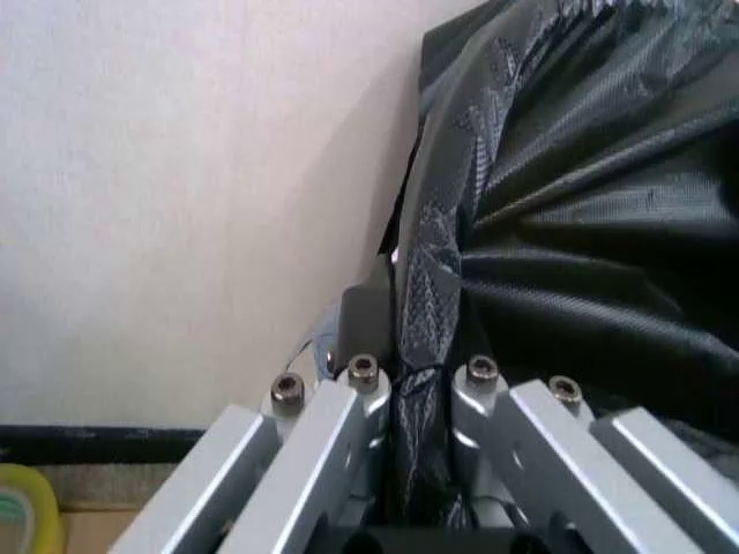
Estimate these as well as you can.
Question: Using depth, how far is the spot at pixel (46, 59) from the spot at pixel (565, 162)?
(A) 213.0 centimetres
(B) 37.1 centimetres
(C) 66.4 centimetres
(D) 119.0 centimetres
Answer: B

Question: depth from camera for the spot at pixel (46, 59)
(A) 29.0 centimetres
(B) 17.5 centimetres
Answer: A

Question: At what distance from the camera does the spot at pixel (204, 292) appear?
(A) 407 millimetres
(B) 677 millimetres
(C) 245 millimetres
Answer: A

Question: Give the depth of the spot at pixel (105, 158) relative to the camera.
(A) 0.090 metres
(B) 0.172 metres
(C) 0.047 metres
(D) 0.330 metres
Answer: D

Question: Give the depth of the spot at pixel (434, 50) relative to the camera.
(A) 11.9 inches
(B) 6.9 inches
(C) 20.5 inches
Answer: A

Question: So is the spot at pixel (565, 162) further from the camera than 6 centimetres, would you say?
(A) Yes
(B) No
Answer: A

